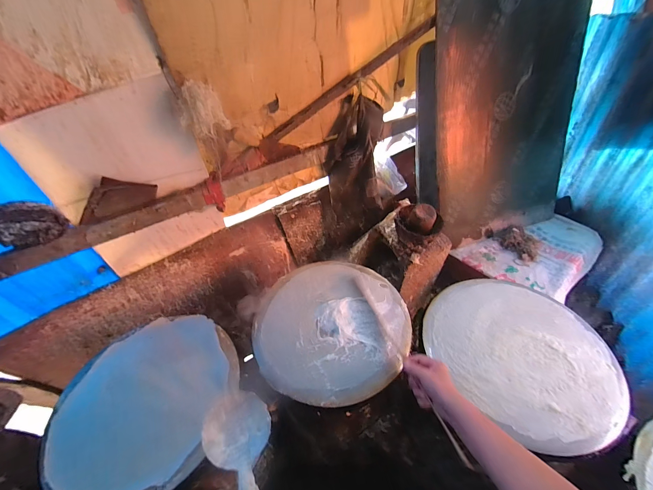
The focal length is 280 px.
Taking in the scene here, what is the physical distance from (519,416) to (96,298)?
3.386ft

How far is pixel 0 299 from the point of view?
2.248 feet

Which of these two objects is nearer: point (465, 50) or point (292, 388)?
point (292, 388)

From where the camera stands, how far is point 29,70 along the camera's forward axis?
45.9 cm

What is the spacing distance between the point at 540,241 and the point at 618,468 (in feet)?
2.33

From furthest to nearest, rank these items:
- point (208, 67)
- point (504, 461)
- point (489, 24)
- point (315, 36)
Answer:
point (489, 24), point (315, 36), point (208, 67), point (504, 461)

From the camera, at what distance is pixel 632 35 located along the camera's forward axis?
778 millimetres

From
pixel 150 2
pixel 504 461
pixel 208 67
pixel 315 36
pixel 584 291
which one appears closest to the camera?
pixel 504 461

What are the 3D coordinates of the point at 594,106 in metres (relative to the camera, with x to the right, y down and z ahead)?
(0.854, -0.441, 0.906)

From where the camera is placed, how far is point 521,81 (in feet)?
2.80

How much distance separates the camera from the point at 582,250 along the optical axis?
0.98 meters

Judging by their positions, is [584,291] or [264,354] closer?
[264,354]

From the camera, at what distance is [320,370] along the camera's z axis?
605 mm

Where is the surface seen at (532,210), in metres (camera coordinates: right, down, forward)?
(0.767, -0.128, 1.058)

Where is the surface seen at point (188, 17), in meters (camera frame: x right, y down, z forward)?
(-0.243, -0.399, 0.499)

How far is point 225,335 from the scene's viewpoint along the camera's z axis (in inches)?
27.59

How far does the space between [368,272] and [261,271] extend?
1.420ft

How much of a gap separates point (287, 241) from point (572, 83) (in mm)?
1058

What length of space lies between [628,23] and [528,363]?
962mm

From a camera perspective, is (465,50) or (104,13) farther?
(465,50)

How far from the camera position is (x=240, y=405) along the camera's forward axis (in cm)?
46.3

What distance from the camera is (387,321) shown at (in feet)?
2.19

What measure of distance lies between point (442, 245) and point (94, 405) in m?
0.98
